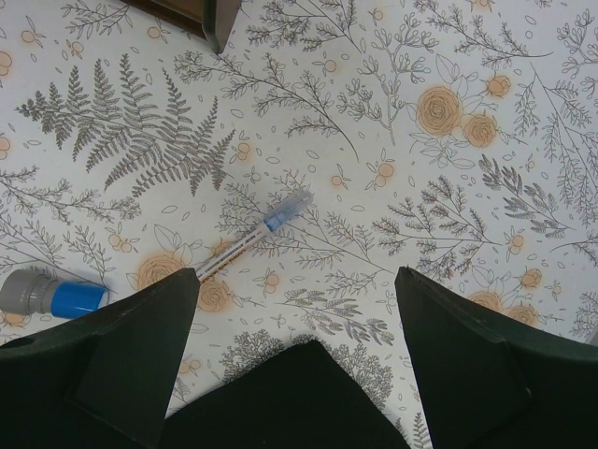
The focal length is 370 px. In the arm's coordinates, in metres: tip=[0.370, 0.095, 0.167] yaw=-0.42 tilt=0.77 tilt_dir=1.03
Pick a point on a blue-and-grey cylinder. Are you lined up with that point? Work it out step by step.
Blue-and-grey cylinder: pixel (51, 296)
Going straight down, the gripper lands at: (277, 232)
Gap right in the image ≈ -0.166 m
Gap up in the image ≈ -0.042 m
Image right, in the arm's axes = (cos(yaw), sin(yaw)) = (cos(-0.42), sin(-0.42)) = (0.913, -0.408)
Image up, in the arm's axes = (-sin(yaw), cos(yaw)) = (0.408, 0.913)
Move = gap right × image right + gap up × image up = -0.166 × (0.913, -0.408) + (-0.042) × (0.408, 0.913) = (-0.169, 0.029) m
Goal = tip + move = (0.370, 0.095) + (-0.169, 0.029) = (0.201, 0.124) m
Distance to move = √((-0.169)² + 0.029²) = 0.171 m
Lined up (within 0.02 m)? 0.171 ≥ 0.02, so no
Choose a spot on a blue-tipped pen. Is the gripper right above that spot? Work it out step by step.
Blue-tipped pen: pixel (245, 243)
Going straight down, the gripper lands at: (277, 232)
Gap right in the image ≈ -0.026 m
Gap up in the image ≈ -0.007 m
Image right, in the arm's axes = (cos(yaw), sin(yaw)) = (cos(-0.42), sin(-0.42)) = (0.913, -0.408)
Image up, in the arm's axes = (-sin(yaw), cos(yaw)) = (0.408, 0.913)
Move = gap right × image right + gap up × image up = -0.026 × (0.913, -0.408) + (-0.007) × (0.408, 0.913) = (-0.027, 0.004) m
Goal = tip + move = (0.370, 0.095) + (-0.027, 0.004) = (0.343, 0.099) m
Distance to move = √((-0.027)² + 0.004²) = 0.027 m
Lined up (within 0.02 m)? 0.027 ≥ 0.02, so no
